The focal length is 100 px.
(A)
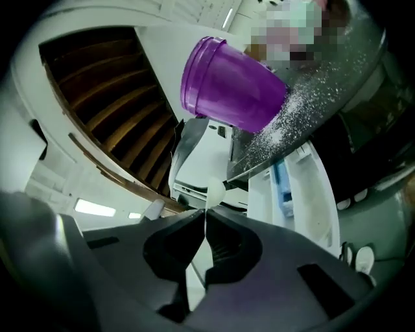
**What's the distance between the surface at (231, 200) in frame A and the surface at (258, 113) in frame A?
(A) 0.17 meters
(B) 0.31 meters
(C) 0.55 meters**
C

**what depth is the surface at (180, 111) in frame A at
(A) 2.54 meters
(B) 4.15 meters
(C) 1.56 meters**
C

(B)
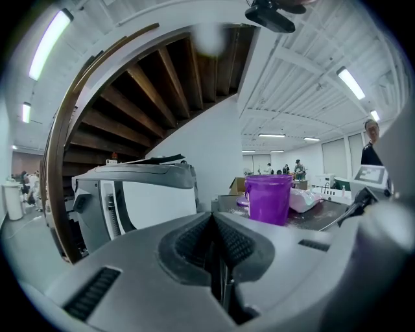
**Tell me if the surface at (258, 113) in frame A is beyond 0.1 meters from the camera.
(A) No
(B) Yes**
B

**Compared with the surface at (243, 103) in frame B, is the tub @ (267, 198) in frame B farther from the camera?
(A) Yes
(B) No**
B

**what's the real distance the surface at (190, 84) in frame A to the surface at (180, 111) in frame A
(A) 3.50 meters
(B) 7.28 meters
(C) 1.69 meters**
C

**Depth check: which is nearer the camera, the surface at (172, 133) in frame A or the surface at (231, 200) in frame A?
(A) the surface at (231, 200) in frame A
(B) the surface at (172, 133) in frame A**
A

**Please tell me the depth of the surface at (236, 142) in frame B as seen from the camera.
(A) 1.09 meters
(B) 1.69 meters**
B

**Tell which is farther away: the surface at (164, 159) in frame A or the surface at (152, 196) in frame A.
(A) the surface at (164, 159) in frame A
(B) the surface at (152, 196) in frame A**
A

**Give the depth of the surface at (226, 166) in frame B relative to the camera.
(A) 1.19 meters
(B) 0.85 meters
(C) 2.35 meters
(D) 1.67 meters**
D

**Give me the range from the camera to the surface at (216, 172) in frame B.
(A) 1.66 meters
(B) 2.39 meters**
A

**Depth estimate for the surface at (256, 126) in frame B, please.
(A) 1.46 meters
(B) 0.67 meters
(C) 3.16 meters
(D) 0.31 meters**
C

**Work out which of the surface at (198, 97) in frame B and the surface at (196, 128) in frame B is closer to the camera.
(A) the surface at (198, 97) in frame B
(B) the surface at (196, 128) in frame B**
A

